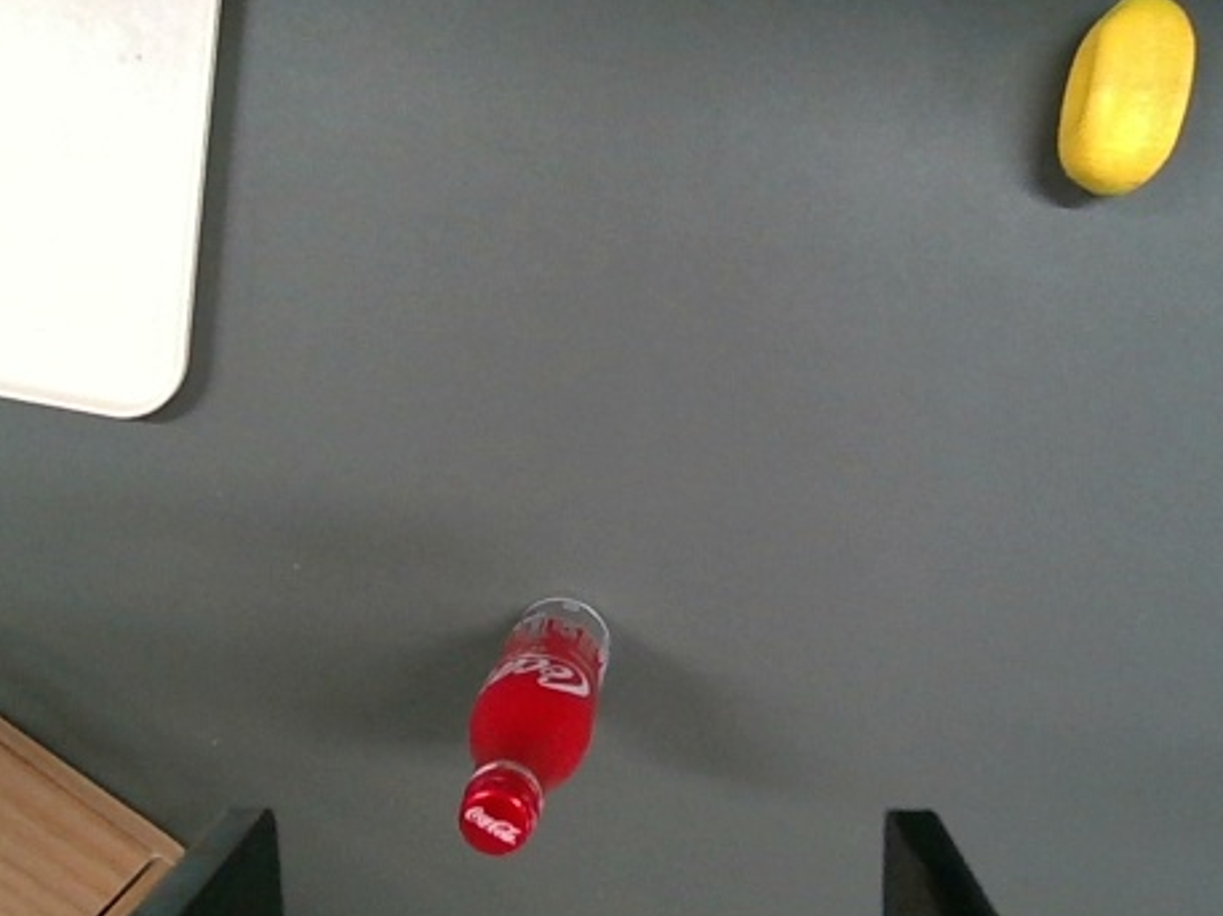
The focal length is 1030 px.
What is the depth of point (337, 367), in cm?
53.3
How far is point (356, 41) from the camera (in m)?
0.502
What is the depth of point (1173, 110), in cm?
45.8
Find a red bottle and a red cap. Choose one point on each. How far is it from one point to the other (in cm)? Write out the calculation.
Red bottle: pixel (530, 730), depth: about 41.7 cm
Red cap: pixel (500, 799), depth: about 37.9 cm
Difference across the image: about 1.8 cm
Depth difference = 41.7 - 37.9 = 3.8 cm
Straight-line distance = sqrt(difference across the image^2 + depth difference^2) = sqrt(1.8^2 + 3.8^2) = 4.2 cm
